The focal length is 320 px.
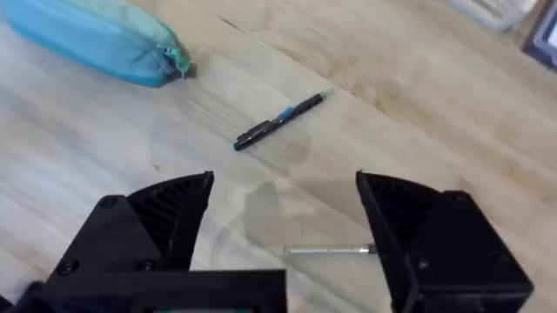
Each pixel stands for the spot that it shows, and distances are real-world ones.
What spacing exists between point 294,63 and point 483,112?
25.0cm

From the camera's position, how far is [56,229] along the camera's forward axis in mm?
405

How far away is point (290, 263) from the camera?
0.40 meters

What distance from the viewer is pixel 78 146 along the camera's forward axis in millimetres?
413

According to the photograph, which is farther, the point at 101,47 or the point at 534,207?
the point at 534,207

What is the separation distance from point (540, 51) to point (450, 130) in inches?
5.59

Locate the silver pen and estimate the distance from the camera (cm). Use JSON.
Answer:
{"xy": [331, 250], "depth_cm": 39.5}

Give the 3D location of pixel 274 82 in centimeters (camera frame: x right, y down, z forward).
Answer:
(-1.0, -9.1, 41.4)

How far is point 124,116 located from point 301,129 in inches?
9.09

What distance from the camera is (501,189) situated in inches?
15.71

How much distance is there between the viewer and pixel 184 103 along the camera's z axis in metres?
0.41

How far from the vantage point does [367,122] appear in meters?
0.41

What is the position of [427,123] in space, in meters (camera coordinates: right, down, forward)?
(0.185, -0.036, 0.406)

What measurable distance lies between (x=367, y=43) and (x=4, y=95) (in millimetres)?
483

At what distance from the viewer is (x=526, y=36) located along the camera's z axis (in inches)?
16.24

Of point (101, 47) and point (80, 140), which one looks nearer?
point (101, 47)

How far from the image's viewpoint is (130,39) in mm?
343
